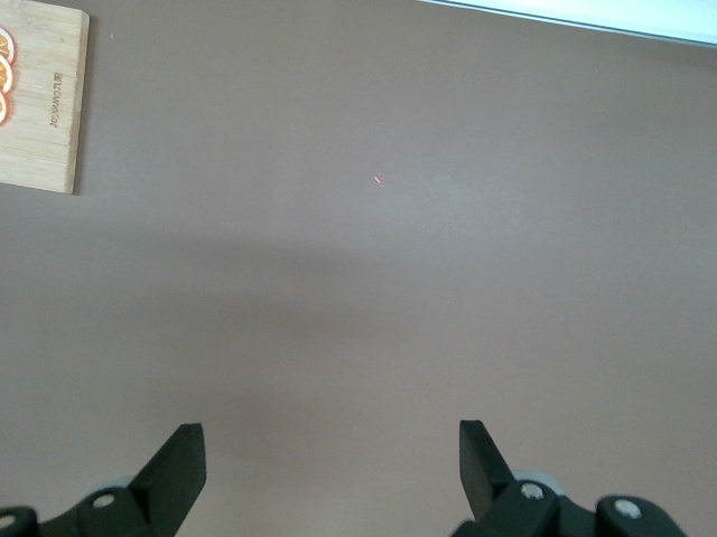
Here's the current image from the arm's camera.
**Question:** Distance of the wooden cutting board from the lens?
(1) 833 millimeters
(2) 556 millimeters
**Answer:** 2

